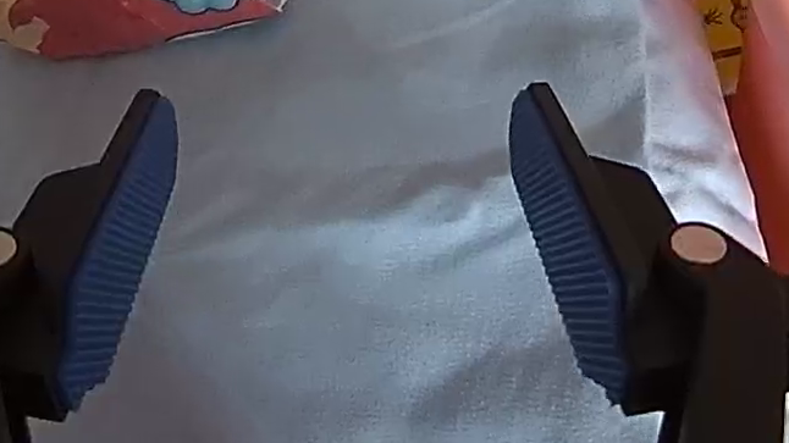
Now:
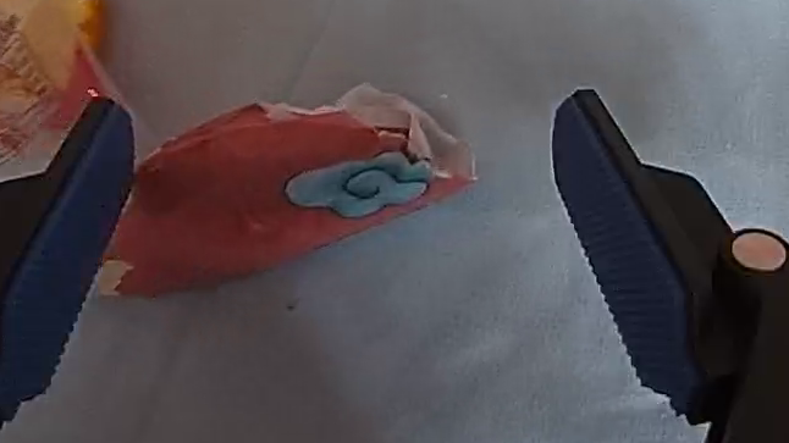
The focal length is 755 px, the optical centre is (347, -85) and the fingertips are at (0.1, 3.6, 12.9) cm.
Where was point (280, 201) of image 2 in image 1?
out of view
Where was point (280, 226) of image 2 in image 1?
[141, 9]
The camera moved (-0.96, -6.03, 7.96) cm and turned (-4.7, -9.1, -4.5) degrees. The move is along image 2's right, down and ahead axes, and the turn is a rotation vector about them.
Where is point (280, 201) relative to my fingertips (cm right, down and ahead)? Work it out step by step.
Same point in image 1: out of view, so can't triangulate
Depth ~ 12.2 cm
Right of the camera ~ -1.2 cm
Down from the camera ~ 4.9 cm
Offset = (right, down, depth) - fingertips = (-1.2, 4.9, 12.2) - (0.1, 3.6, 12.9) = (-1.3, 1.3, -0.7) cm
Between the fingers? maybe
